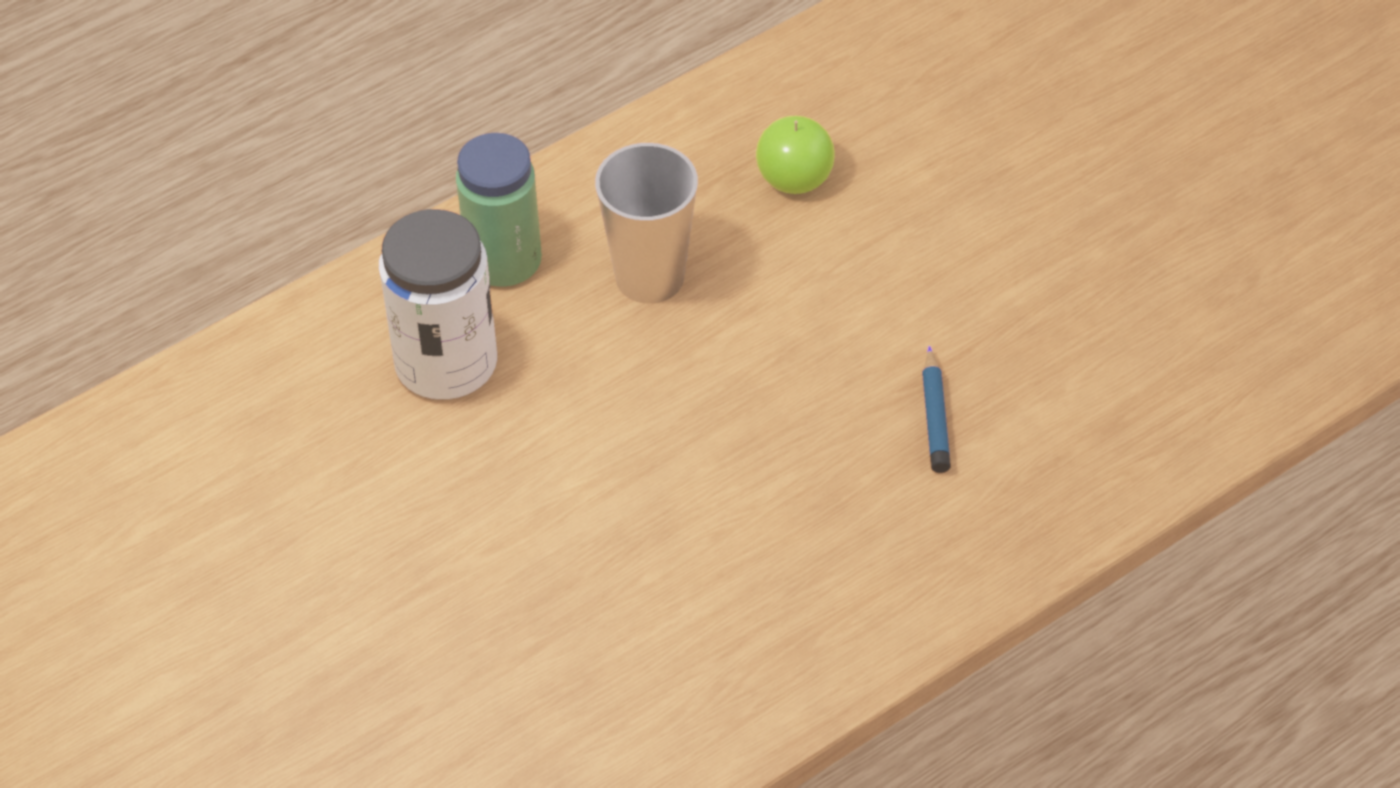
Prompt: which is nearer, the point at (182, 284) or the cup located at (647, 218)
Response: the cup located at (647, 218)

Prompt: Measure the straight-line distance from the cup located at (647, 218) to the point at (507, 240).
Response: 0.12 metres

Prompt: I need to know if the jar located at (501, 204) is closer than 0.9 metres to the camera. Yes or no?
Response: no

Prompt: quick q: the marker located at (935, 415) farther from cam than the point at (354, 241)? Yes or no?
Response: no

